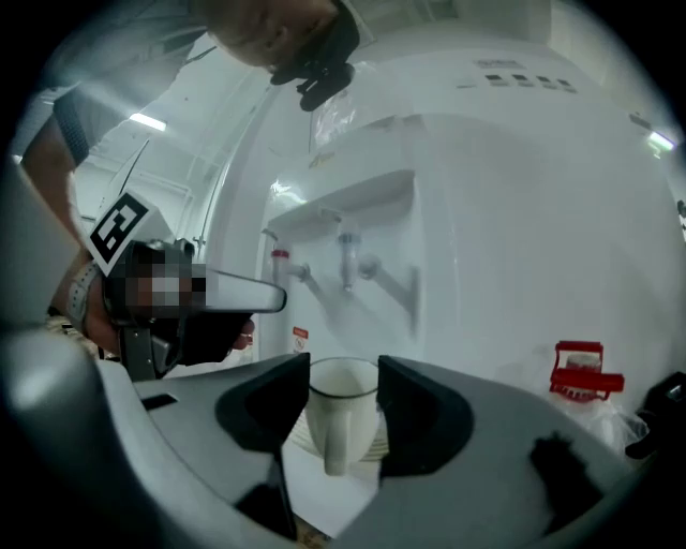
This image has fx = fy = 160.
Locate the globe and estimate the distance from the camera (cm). can't see any globe
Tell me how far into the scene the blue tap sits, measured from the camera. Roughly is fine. about 14 centimeters
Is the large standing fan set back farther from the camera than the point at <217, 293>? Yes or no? not in view
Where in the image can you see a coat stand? coat stand not found
